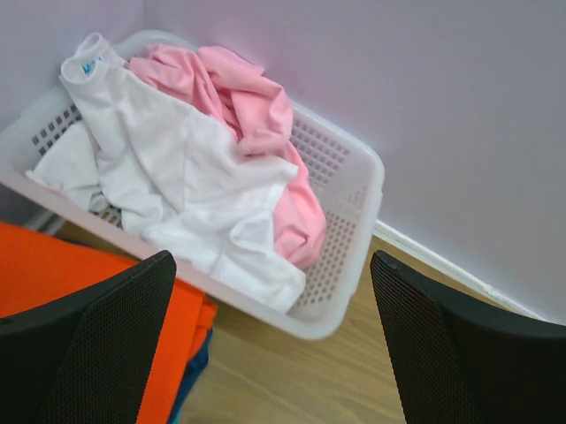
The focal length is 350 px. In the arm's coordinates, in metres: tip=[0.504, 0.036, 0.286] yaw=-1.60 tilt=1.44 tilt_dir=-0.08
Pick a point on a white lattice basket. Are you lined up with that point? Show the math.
White lattice basket: pixel (358, 177)
Going straight down, the gripper lands at: (201, 348)
Gap right in the picture ~ 0.169 m
Gap up in the picture ~ 0.216 m
Picture right, in the arm's axes = (cos(yaw), sin(yaw)) = (cos(-1.60), sin(-1.60)) = (-0.029, -1.000)
Picture up, in the arm's axes = (-sin(yaw), cos(yaw)) = (1.000, -0.029)
Move = gap right * picture right + gap up * picture up = 0.169 * (-0.029, -1.000) + 0.216 * (1.000, -0.029) = (0.211, -0.175) m
Goal = tip + move = (0.504, 0.036) + (0.211, -0.175) = (0.715, -0.139) m
Length of the move = sqrt(0.211**2 + (-0.175)**2) = 0.274 m
Lined up (within 0.02 m)? 0.274 >= 0.02, so no
